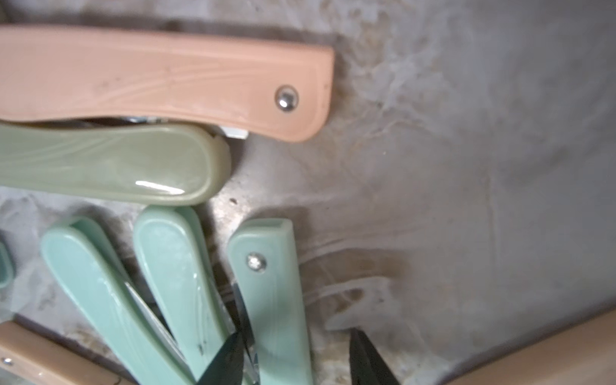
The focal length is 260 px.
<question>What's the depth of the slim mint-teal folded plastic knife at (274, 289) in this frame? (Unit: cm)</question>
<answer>The depth is 8.1 cm.</answer>
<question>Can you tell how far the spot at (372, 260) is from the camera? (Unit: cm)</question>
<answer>Somewhere near 8.6 cm.</answer>
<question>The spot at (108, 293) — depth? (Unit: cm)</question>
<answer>Looks like 8.6 cm.</answer>
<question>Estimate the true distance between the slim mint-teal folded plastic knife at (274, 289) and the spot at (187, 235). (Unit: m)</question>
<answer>0.032 m</answer>
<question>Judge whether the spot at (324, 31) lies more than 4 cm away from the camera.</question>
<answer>yes</answer>
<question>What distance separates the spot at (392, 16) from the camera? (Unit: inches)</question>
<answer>2.5 in.</answer>
